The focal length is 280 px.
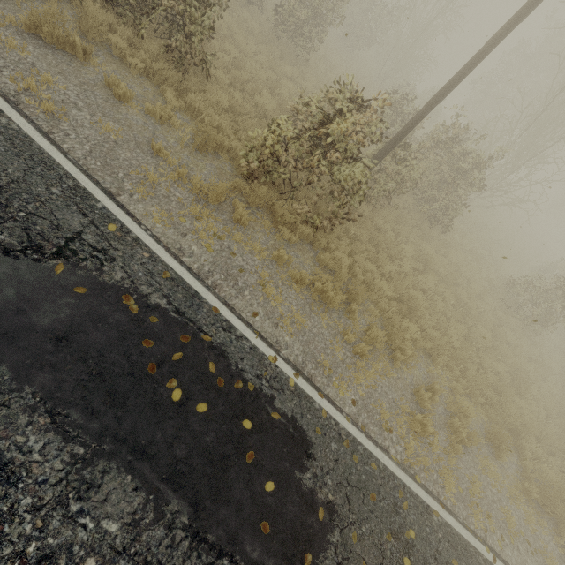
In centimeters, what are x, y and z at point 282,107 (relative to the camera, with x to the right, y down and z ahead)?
(2, -627, 1011)

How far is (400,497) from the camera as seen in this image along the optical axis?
16.4ft

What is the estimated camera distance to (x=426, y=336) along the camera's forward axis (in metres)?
8.30

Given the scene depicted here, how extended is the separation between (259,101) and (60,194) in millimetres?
7152

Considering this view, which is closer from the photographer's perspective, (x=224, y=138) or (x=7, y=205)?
(x=7, y=205)

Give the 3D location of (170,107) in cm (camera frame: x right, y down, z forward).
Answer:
(-262, -411, 663)

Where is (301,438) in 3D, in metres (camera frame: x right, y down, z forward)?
(0.30, 2.48, 4.50)

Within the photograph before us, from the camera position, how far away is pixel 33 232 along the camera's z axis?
3.79m

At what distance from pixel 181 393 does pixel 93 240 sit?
2.59 metres

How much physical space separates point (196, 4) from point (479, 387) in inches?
492

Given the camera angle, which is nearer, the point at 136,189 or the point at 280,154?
the point at 136,189

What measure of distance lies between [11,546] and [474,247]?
750 inches

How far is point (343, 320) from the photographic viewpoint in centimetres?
677

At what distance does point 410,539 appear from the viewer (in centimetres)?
471

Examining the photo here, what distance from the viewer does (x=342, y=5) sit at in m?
12.4

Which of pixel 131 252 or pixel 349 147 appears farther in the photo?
pixel 349 147

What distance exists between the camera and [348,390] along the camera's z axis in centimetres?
571

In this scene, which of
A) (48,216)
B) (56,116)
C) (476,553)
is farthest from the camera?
(476,553)

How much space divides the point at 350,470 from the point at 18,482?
4.36 meters

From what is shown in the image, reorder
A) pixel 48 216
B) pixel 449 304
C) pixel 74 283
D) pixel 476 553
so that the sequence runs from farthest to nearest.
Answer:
1. pixel 449 304
2. pixel 476 553
3. pixel 48 216
4. pixel 74 283

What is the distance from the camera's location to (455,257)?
12227 millimetres

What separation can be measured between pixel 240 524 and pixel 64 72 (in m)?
8.47

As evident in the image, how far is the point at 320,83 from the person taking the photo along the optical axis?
14336 mm
